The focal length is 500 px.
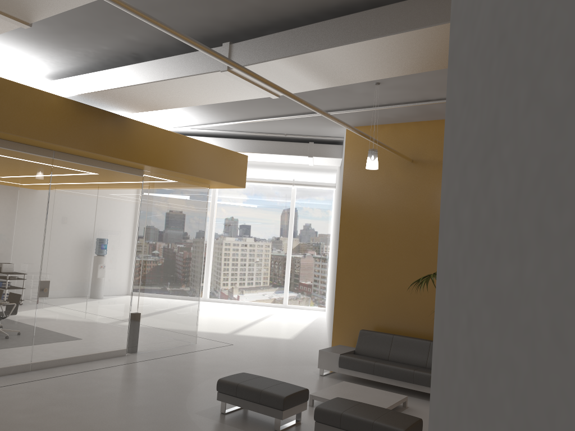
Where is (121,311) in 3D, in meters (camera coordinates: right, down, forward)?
(-2.87, 1.67, 8.62)

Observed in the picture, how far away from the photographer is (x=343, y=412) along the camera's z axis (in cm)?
517

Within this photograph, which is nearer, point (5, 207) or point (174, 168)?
point (5, 207)

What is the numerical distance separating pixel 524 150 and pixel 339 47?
4.23 m

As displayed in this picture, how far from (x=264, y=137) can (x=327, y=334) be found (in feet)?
17.0

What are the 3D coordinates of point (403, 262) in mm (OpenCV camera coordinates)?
(2041, 835, 8766)

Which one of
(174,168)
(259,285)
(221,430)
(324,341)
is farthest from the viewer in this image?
(259,285)

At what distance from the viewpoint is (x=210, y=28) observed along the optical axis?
5.67 metres

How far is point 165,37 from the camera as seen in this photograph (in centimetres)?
603

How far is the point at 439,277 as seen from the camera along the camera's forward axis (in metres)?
1.42

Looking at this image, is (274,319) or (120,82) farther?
(274,319)

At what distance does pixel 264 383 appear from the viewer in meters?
6.05

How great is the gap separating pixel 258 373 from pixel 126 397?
7.75 feet

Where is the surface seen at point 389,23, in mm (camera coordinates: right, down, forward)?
(930, -1740, 4518)

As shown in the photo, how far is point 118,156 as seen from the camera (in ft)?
25.9

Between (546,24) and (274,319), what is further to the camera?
(274,319)

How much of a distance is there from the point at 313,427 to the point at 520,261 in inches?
218

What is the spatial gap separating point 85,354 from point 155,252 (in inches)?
83.4

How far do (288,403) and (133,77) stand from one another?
4.51 m

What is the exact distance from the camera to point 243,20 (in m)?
5.41

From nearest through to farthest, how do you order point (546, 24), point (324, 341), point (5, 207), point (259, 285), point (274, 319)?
point (546, 24) → point (5, 207) → point (324, 341) → point (274, 319) → point (259, 285)

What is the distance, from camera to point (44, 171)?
742 centimetres

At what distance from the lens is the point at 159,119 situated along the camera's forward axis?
10170 millimetres
